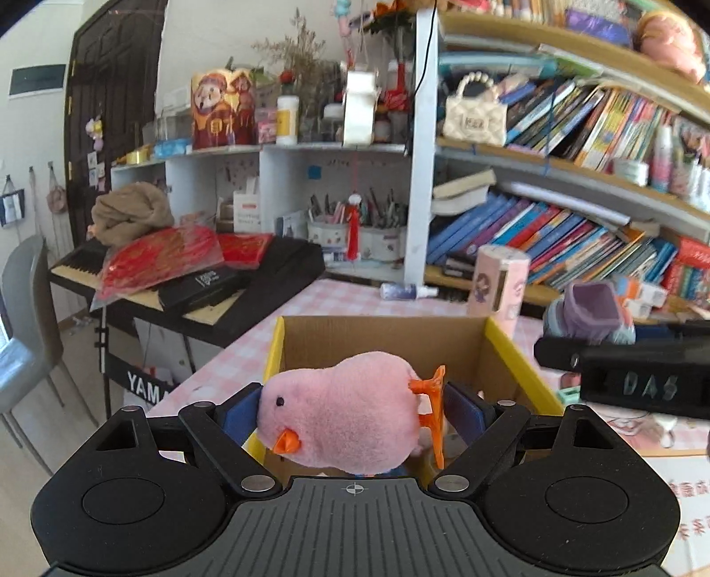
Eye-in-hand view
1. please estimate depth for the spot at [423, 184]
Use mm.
about 609 mm
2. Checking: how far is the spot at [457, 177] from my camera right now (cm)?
about 69.2 cm
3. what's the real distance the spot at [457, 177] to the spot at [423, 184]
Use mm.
about 141 mm
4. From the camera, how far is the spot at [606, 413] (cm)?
about 35.8 cm
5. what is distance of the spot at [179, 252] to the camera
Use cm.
about 72.1 cm
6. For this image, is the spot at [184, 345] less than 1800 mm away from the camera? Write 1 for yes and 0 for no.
1
